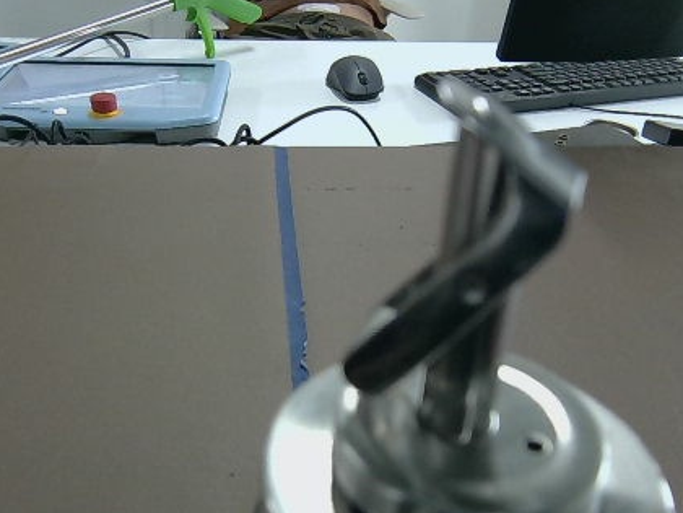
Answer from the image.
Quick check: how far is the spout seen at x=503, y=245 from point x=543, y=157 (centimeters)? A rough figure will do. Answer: The actual distance between the spout seen at x=503, y=245 and point x=543, y=157 is close to 2 centimeters.
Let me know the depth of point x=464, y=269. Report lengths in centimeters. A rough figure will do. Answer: As far as I can tell, point x=464, y=269 is 15 centimeters from the camera.
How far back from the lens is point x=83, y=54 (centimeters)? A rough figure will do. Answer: In this image, the depth of point x=83, y=54 is roughly 105 centimeters.
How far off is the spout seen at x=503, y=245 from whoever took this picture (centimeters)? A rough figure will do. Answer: The spout seen at x=503, y=245 is at a depth of 15 centimeters.
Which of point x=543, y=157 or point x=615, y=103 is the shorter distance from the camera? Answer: Looking at point x=543, y=157 and point x=615, y=103, the camera sits closer to point x=543, y=157.
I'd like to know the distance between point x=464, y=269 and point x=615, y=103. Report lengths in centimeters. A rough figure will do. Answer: distance from point x=464, y=269 to point x=615, y=103 is roughly 100 centimeters
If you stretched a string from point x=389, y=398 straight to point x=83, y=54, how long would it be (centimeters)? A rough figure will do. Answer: Measured point to point, point x=389, y=398 and point x=83, y=54 are 101 centimeters apart.
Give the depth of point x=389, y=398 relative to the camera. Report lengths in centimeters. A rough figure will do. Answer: From where the picture was taken, point x=389, y=398 is about 17 centimeters away.
